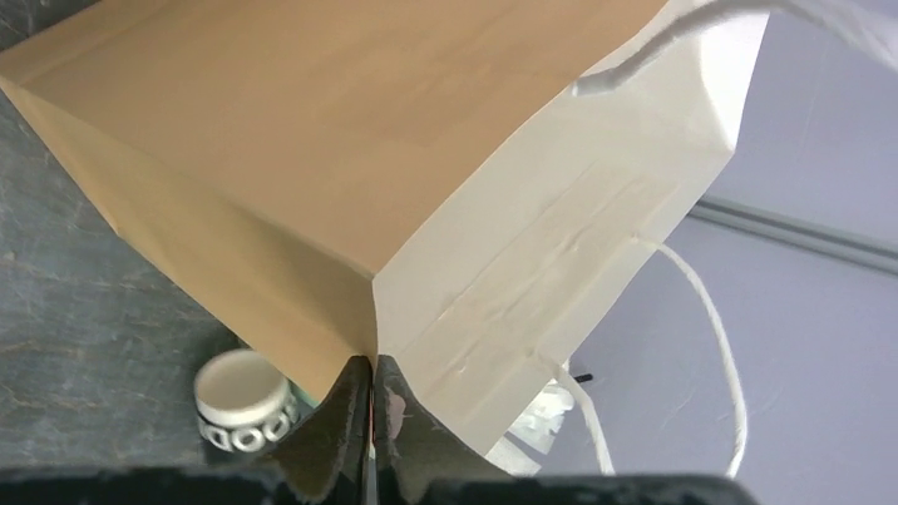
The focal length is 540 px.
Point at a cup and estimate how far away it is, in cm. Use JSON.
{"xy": [245, 397], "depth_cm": 35.9}
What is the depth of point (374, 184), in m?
0.123
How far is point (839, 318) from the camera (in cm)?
67.1
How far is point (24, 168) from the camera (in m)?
0.288
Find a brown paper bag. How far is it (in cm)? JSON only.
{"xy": [334, 153], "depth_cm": 13.3}
